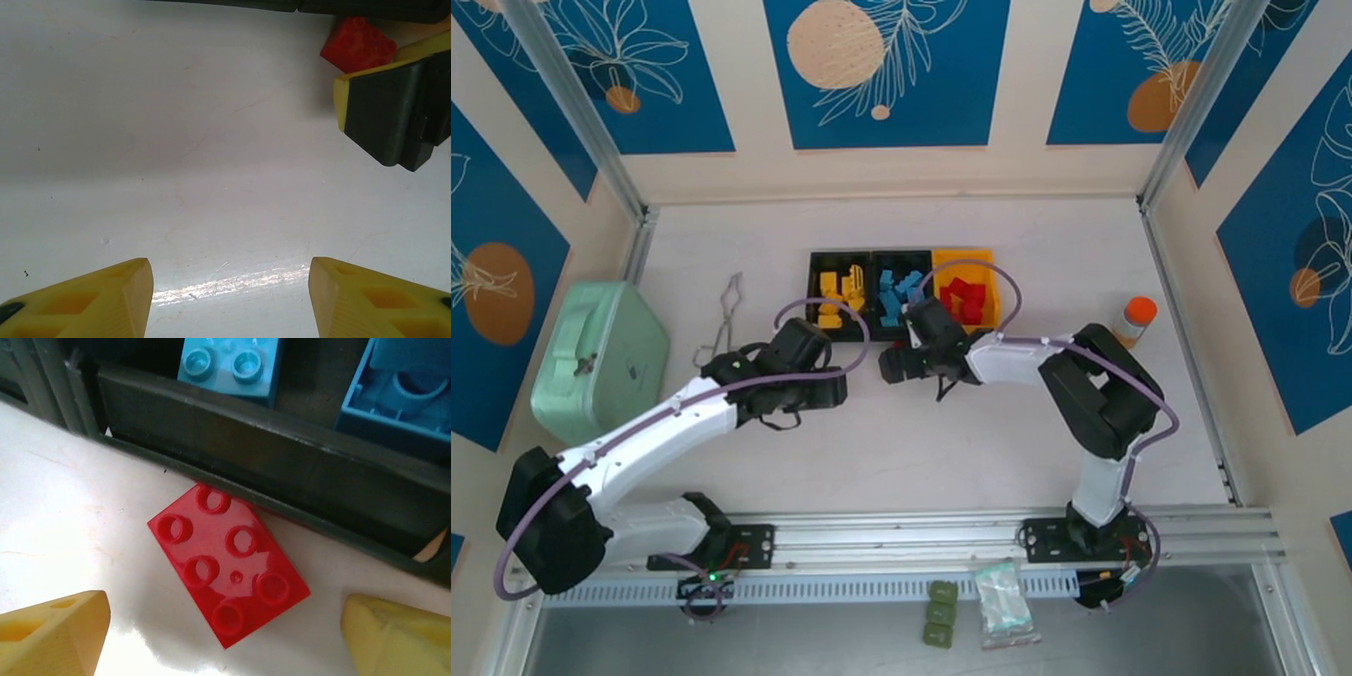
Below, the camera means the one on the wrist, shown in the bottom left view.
Query: How far off is the lone red lego at <229, 564> from the fingertips in each gripper direction, in centimeters?
Result: 0.0 cm to the right, 1.8 cm up, 0.1 cm back.
